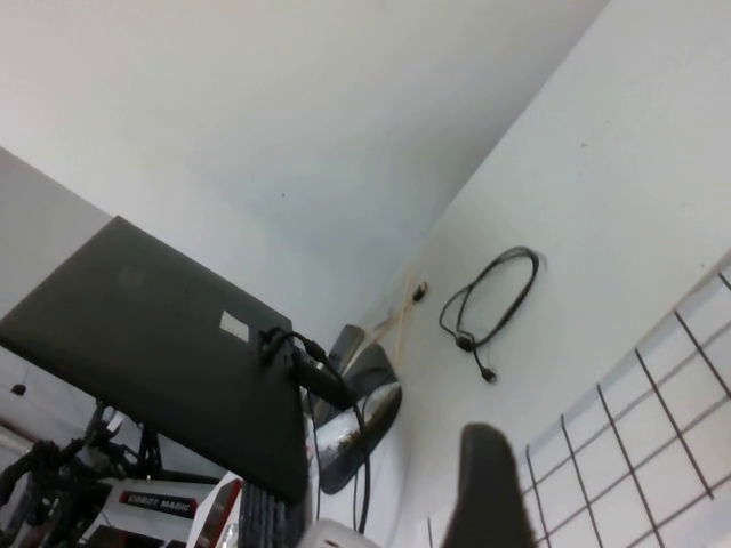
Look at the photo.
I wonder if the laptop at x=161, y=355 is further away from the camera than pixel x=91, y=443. Nope.
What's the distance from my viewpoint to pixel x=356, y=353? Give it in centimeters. 104.8 cm.
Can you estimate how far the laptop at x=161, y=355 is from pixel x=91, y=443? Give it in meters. 2.082 m.
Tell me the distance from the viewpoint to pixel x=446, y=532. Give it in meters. 0.598 m.
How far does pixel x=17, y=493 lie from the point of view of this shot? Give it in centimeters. 236.5 cm.
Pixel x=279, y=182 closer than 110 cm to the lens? Nope.
